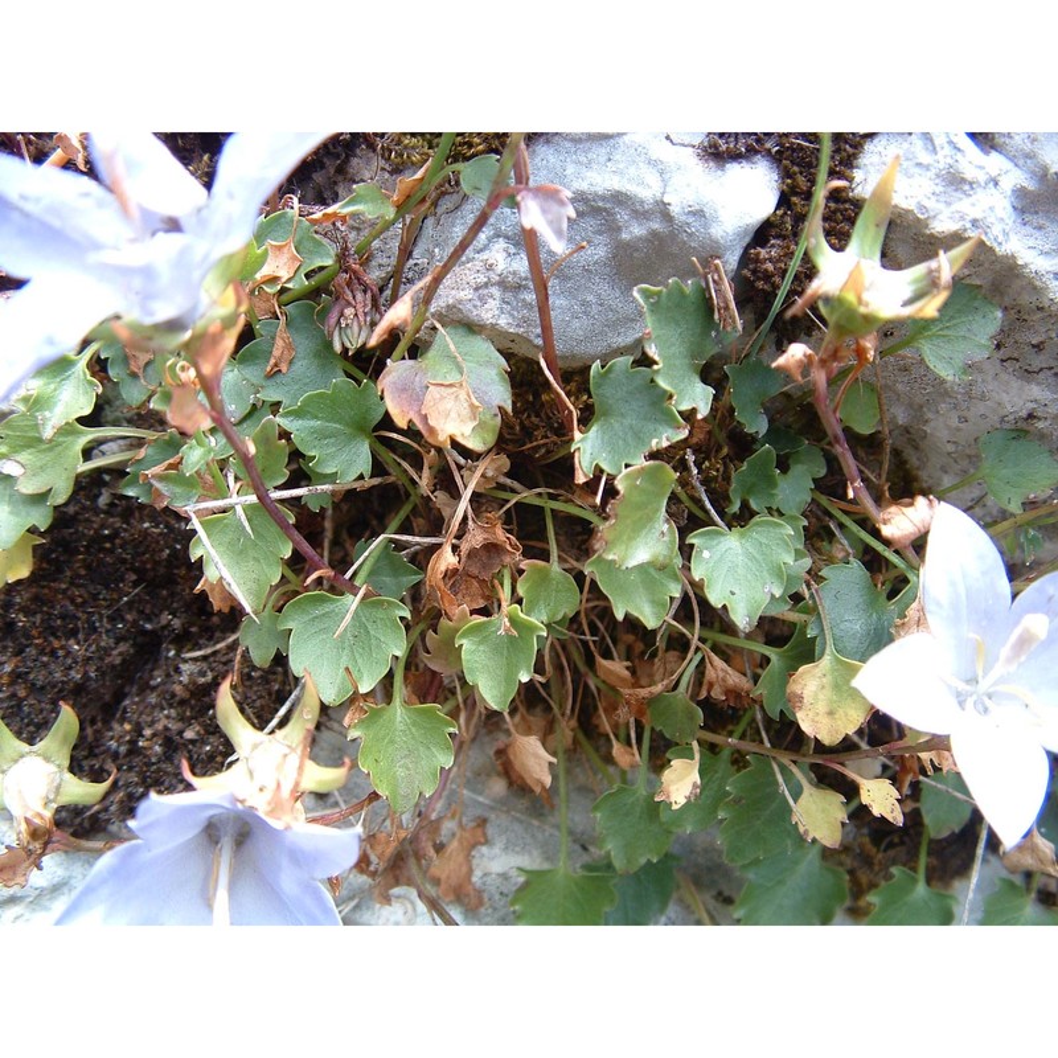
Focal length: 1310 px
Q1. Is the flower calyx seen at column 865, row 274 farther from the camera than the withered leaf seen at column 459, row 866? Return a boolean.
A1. false

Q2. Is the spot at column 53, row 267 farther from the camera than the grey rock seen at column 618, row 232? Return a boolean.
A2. false

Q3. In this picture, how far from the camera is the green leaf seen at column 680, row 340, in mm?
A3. 235

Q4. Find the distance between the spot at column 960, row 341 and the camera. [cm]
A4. 24

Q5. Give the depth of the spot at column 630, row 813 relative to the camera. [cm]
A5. 26

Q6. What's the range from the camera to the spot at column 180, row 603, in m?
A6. 0.27

